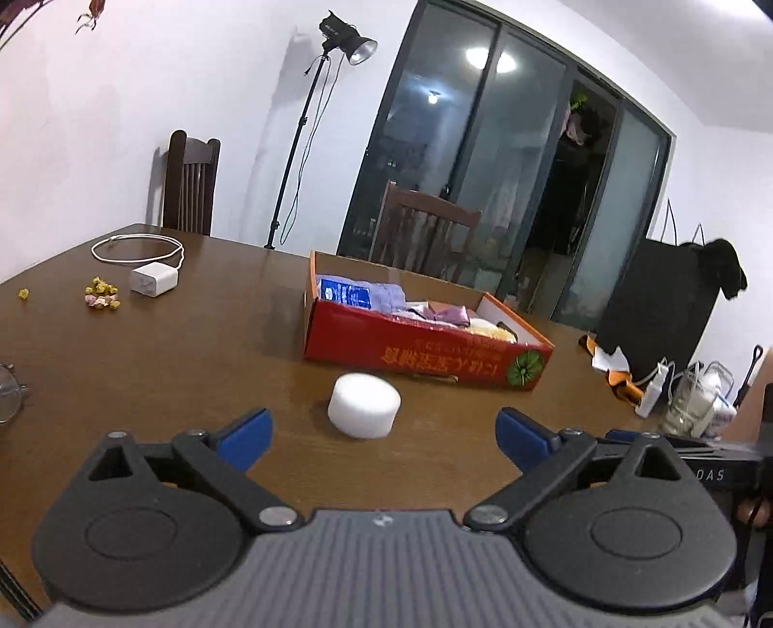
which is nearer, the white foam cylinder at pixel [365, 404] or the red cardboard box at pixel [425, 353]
white foam cylinder
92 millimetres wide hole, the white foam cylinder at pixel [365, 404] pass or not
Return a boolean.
True
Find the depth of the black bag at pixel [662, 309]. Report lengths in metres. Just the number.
0.623
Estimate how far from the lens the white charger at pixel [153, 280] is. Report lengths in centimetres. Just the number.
39.0
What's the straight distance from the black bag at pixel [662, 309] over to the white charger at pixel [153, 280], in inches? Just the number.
36.9
